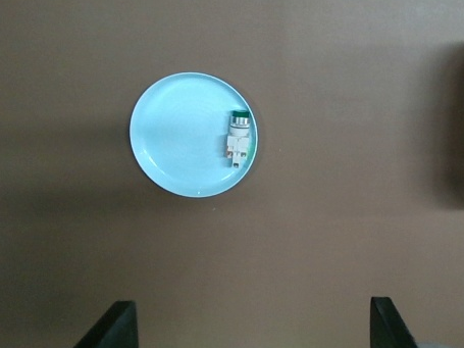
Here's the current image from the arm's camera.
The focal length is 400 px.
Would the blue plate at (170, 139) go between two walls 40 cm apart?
yes
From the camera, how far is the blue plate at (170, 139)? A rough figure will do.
0.59 m
